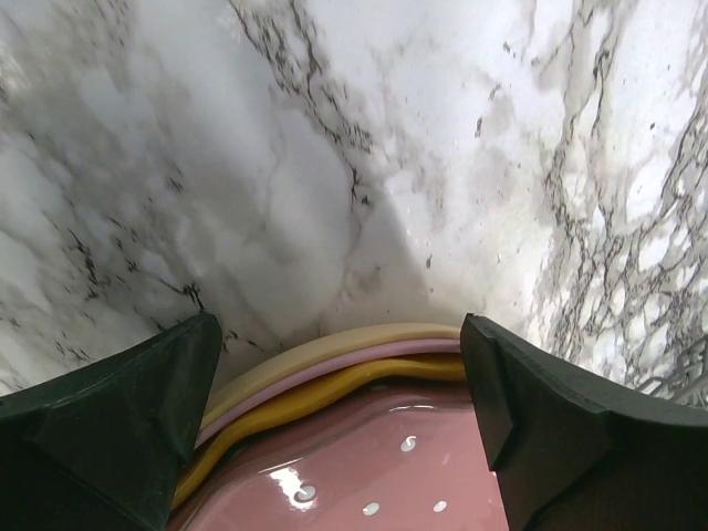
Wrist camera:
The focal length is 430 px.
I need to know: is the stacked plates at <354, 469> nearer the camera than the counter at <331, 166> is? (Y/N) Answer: N
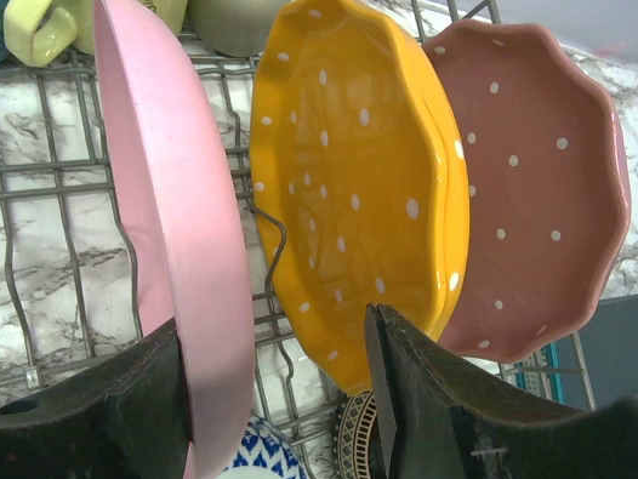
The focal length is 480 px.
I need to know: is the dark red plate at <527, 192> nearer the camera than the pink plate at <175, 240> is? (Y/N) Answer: N
